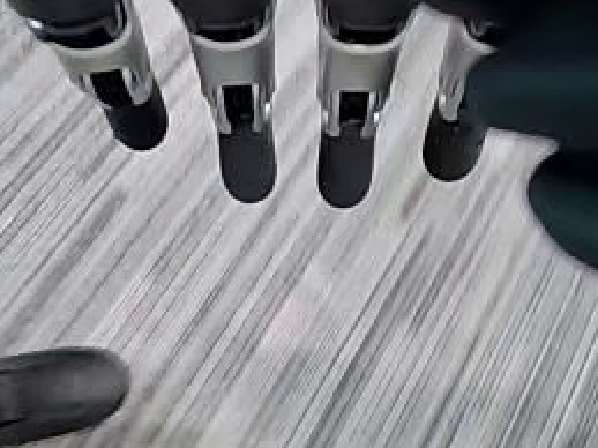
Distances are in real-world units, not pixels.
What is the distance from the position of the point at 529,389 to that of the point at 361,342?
6.83 inches

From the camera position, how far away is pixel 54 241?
541mm

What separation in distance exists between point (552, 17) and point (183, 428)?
1.694 feet

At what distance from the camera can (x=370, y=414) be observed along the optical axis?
59.3 centimetres

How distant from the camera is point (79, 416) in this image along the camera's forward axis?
49.4cm

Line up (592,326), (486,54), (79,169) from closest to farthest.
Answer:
(486,54) → (79,169) → (592,326)

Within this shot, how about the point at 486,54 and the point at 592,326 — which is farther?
the point at 592,326

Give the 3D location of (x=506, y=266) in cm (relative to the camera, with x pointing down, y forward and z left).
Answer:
(4.1, 68.2, -19.8)

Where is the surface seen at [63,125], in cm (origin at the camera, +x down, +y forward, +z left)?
(-7.5, 56.8, 18.2)

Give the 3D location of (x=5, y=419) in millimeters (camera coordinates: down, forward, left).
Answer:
(129, 471, 194)

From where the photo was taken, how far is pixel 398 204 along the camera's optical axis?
65.9 centimetres

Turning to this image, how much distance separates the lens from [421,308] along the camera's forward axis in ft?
2.091

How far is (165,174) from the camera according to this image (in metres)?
0.587

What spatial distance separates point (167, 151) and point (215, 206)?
59 millimetres

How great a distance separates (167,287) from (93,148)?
0.402 ft

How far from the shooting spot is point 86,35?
0.118 meters

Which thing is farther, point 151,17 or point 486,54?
point 151,17

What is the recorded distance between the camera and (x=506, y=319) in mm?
665

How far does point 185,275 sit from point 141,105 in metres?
0.426

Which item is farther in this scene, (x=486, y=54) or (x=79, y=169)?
(x=79, y=169)

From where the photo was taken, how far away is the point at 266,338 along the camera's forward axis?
58.0 cm

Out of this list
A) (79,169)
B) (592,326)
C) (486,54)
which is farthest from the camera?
(592,326)

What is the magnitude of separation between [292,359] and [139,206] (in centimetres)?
17.3
